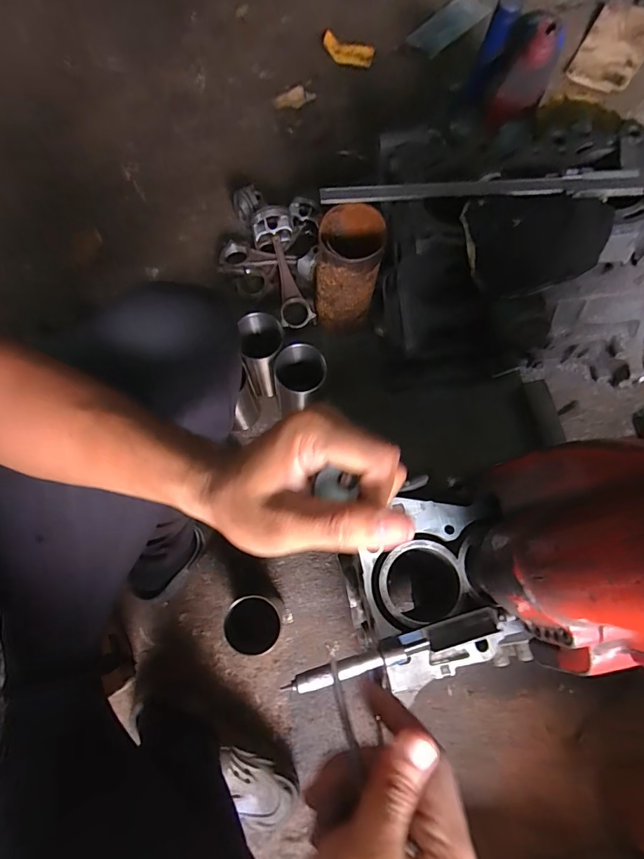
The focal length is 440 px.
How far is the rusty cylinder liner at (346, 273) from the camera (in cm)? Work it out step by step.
Endpoints: (355, 203), (344, 328)
Real span ≈ 20.3 cm
Span in the image = sqrt((355 - 344)^2 + (328 - 203)^2) = 125 px
Depth = focal length * real span / span in the image = 440 * 20.3 / 125 = 71.5 cm
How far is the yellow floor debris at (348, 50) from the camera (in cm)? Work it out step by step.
Endpoints: (321, 40), (373, 60)
Real span ≈ 11.5 cm
Span in the image = sqrt((373 - 321)^2 + (60 - 40)^2) = 56 px
Depth = focal length * real span / span in the image = 440 * 11.5 / 56 = 90.4 cm
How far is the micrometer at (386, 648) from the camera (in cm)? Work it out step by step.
Endpoints: (289, 688), (501, 617)
Real span ≈ 21.2 cm
Span in the image = sqrt((501 - 289)^2 + (688 - 617)^2) = 224 px
Depth = focal length * real span / span in the image = 440 * 21.2 / 224 = 41.6 cm
